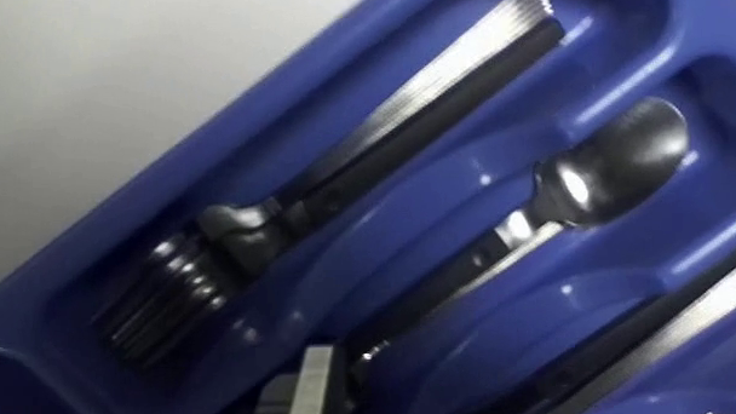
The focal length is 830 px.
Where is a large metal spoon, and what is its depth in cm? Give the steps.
Position in the image: (594, 180)
Edges: (399, 299), (685, 125)
Span in the image = sqrt((685 - 399)**2 + (299 - 125)**2) = 335 px
Actual span ~ 12.4 cm
Depth = focal length * actual span / span in the image = 830 * 12.4 / 335 = 30.7 cm
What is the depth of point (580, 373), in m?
0.345
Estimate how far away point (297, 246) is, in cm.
30.7
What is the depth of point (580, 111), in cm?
26.9
